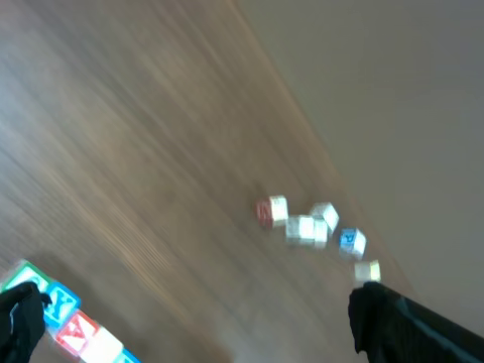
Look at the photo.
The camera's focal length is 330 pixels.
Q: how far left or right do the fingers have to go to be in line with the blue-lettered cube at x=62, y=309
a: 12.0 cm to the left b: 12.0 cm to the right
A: a: 12.0 cm to the left
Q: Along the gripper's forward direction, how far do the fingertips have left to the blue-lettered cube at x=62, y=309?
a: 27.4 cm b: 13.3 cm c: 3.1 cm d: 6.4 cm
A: b: 13.3 cm
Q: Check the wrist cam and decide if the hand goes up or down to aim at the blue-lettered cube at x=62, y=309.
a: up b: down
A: b: down
